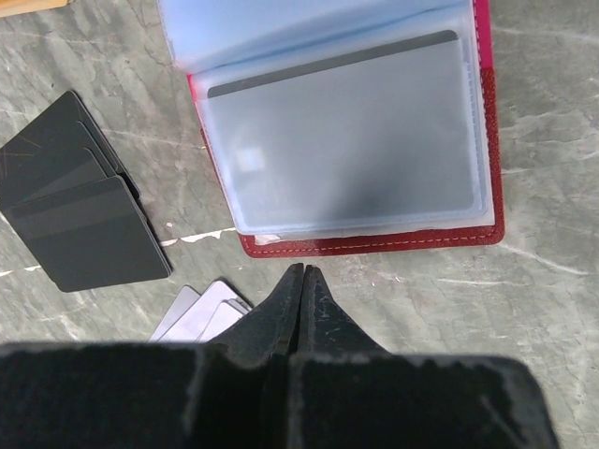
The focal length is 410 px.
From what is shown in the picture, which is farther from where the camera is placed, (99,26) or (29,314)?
(29,314)

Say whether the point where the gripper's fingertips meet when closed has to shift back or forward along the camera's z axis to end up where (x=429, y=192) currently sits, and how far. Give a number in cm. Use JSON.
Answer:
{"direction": "back", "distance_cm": 2.0}

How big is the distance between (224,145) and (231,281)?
0.070m

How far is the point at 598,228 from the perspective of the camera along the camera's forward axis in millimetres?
124

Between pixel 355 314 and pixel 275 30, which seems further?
pixel 355 314

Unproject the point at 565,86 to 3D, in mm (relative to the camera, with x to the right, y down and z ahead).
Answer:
(78, -40, 112)

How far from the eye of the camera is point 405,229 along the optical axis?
140 mm

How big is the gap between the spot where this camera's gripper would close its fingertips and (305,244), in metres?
0.016

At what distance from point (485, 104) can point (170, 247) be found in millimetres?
150

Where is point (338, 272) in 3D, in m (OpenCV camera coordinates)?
(0.016, 0.020, 0.168)

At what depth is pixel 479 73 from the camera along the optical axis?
0.114 m

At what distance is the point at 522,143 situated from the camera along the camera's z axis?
12.3 centimetres

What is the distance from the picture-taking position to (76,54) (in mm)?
172

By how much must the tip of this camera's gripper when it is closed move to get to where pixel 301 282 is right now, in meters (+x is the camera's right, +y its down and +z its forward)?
(-0.002, -0.001, -0.026)

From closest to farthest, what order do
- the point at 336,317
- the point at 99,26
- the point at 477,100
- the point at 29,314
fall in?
the point at 336,317
the point at 477,100
the point at 99,26
the point at 29,314

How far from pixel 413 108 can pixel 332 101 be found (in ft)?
0.084

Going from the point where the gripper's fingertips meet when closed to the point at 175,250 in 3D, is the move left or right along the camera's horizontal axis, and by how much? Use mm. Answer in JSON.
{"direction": "left", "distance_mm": 62}

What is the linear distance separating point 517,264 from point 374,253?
2.03 inches

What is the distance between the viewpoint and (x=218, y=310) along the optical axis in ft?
0.651

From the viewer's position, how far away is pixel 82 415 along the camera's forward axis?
0.031 meters

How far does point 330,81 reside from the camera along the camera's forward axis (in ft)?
0.417

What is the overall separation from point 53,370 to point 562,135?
0.447 feet

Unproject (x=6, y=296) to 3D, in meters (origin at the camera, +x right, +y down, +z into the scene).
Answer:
(-0.190, 0.047, 0.271)

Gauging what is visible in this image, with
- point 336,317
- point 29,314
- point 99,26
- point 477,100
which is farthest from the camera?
point 29,314

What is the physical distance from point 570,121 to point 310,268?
3.66 inches

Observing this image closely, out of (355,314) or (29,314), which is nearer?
(355,314)

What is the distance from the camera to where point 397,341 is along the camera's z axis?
0.172 metres
